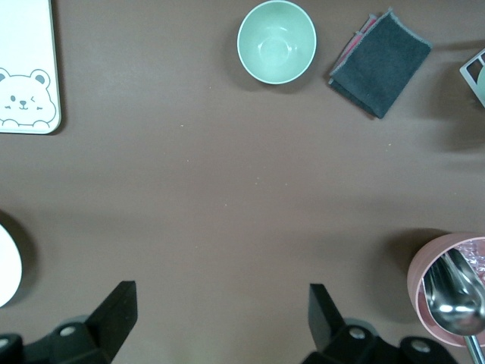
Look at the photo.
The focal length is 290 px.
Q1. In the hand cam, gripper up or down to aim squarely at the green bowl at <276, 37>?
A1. Up

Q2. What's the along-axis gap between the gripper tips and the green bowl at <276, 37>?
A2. 35.3 cm

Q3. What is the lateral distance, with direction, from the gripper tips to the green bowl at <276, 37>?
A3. 6.8 cm to the right

